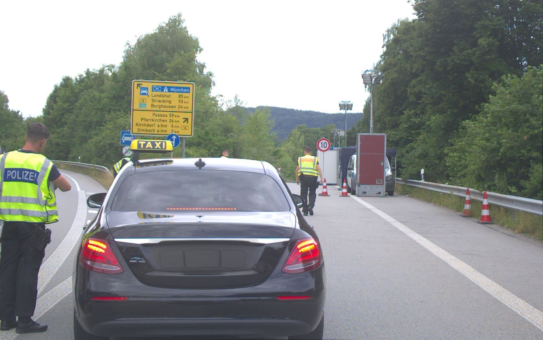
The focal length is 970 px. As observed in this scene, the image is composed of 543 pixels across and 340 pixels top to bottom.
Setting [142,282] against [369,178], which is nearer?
[142,282]

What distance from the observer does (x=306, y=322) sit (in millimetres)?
6327

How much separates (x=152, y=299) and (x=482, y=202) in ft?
68.6

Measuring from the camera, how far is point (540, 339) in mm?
8122

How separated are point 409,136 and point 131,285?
175 ft

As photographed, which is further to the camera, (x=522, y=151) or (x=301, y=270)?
(x=522, y=151)

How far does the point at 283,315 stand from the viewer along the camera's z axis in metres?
6.23

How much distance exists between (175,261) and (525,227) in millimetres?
15856

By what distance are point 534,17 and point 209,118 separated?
26.5 meters

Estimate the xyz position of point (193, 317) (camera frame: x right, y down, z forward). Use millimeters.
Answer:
(-491, 962, 6247)

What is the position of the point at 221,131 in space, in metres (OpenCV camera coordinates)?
(-3.03, -2.19, 60.97)

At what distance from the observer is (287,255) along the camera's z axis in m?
6.40

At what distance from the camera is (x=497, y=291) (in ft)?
36.5

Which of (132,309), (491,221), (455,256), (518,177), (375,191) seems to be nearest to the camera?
(132,309)

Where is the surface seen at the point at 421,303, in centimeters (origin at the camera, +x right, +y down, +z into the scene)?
(158, 142, 1008)

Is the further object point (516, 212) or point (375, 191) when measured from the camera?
point (375, 191)

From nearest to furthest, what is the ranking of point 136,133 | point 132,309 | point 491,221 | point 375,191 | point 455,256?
point 132,309 → point 455,256 → point 491,221 → point 375,191 → point 136,133

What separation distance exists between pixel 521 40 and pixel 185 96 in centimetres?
1897

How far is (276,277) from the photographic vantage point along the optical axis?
635cm

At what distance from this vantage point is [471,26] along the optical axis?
41195 mm

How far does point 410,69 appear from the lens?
198ft

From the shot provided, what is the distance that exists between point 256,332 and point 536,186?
59.4ft

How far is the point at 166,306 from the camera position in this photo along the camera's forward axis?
6273 millimetres
